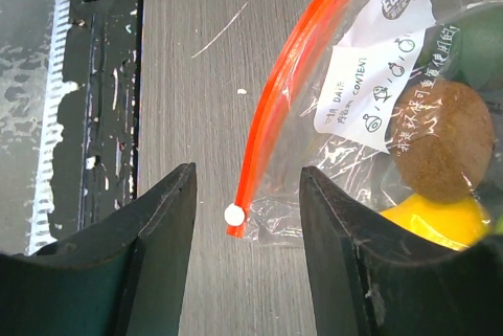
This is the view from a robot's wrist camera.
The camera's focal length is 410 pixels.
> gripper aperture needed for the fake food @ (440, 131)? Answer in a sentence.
Edge to edge, the fake food @ (440, 131) spans 53 millimeters.
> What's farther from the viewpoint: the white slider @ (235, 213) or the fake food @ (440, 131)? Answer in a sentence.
Of the white slider @ (235, 213) and the fake food @ (440, 131), the one with the larger depth is the white slider.
